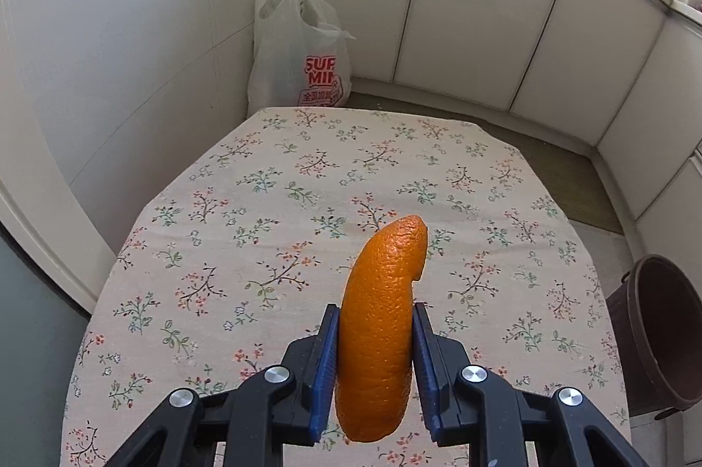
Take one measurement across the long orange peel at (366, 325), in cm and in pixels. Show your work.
Real size ≈ 2.6 cm
Edges: (338, 322), (411, 331)
Size in pixels = √((411 − 338)² + (331 − 322)²) = 74 px
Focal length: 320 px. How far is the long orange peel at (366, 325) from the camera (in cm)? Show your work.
Distance from the camera = focal length × real size ÷ size in pixels = 320 × 2.6 ÷ 74 = 11.2 cm
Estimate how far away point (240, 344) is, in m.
0.254
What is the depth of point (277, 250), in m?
0.319
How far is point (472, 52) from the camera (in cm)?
81.2
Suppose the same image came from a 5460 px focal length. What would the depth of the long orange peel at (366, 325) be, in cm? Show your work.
Distance from the camera = focal length × real size ÷ size in pixels = 5460 × 2.6 ÷ 74 = 191.8 cm
